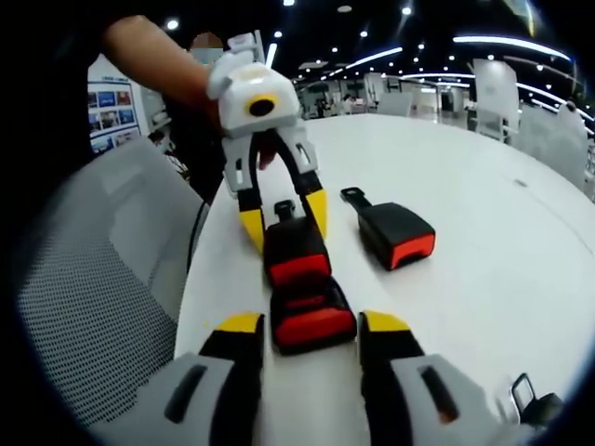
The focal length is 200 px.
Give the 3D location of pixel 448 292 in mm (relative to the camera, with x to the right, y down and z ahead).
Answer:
(114, 51, 119)

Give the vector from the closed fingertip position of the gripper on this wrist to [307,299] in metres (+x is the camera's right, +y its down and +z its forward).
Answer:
(-0.002, -0.019, -0.014)

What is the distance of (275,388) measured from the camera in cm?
9.1

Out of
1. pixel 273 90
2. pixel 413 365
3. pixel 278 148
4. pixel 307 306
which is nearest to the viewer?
pixel 413 365

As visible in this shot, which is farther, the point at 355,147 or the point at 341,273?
the point at 355,147

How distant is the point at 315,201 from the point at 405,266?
104mm

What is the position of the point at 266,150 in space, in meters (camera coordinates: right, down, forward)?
(-0.044, -0.090, 0.215)

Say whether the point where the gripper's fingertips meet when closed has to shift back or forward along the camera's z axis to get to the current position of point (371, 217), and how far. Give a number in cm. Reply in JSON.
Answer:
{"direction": "forward", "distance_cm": 4.7}

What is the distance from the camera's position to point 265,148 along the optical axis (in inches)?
8.31

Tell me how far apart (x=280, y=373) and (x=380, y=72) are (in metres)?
6.804

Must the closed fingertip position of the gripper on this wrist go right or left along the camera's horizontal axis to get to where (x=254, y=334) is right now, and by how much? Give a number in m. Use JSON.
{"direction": "left", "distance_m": 0.029}

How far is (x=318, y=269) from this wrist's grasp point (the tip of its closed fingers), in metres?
0.035

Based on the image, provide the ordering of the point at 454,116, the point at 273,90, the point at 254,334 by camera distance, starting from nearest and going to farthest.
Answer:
the point at 254,334
the point at 273,90
the point at 454,116

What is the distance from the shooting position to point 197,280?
0.182 m

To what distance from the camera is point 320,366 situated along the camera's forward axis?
0.101 meters

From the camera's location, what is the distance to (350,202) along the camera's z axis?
24.4cm

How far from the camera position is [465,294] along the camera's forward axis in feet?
0.366

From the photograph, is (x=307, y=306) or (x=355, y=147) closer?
(x=307, y=306)

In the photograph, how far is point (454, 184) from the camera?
0.828ft

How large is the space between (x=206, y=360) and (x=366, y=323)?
0.078m

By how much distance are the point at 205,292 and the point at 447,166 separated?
1.511 ft

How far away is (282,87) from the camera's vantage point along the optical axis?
13.4cm

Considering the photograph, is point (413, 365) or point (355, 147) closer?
point (413, 365)

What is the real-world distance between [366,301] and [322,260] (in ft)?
0.152

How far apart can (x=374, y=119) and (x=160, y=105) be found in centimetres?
234.3

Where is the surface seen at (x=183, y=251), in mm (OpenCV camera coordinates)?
(-167, 32, 235)

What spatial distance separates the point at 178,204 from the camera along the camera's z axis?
0.266 meters
